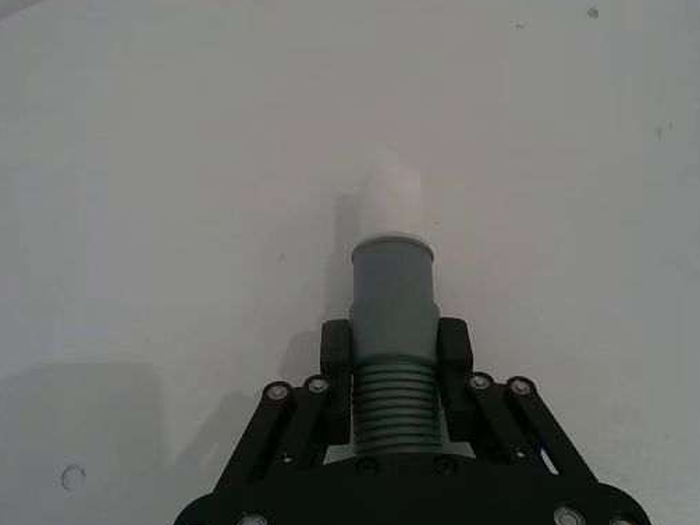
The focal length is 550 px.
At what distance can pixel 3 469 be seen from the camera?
17.4cm

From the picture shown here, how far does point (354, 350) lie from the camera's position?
0.15 m

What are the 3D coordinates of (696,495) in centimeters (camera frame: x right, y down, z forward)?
(9.6, 6.4, 14.4)

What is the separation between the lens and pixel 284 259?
200 mm

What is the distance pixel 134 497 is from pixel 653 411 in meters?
0.16

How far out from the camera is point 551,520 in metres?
0.09

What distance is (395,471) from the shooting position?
0.10 meters

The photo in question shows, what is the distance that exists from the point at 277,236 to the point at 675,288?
0.14 m

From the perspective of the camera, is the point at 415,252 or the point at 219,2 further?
the point at 219,2

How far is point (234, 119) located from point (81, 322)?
0.10 m

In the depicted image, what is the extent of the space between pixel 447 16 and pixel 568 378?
6.36 inches

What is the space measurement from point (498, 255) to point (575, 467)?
0.08 metres

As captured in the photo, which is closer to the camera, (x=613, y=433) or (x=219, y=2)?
(x=613, y=433)

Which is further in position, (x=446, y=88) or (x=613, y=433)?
(x=446, y=88)

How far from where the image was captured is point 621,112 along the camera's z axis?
0.20 m

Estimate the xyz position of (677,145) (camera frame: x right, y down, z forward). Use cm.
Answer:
(12.0, -4.3, 19.6)

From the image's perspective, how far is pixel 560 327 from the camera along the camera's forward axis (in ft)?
0.55

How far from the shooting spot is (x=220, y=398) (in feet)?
0.59

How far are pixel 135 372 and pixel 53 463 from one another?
0.04 metres

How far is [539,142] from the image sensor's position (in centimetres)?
20.1

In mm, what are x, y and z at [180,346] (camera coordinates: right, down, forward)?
(-58, 29, 189)
